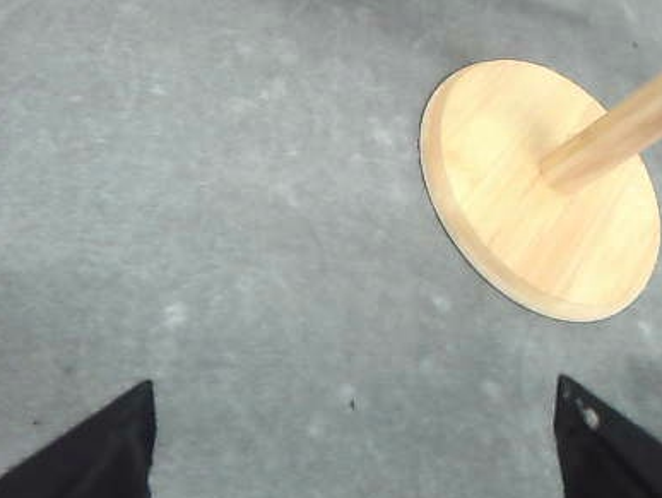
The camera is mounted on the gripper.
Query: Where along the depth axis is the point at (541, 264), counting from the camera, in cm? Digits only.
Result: 38.3
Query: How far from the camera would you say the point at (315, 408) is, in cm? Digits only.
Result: 31.3
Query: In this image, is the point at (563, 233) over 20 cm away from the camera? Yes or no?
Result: yes
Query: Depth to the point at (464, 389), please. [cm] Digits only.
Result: 34.7
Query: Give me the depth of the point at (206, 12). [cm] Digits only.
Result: 36.9
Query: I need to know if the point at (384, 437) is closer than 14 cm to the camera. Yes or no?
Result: no
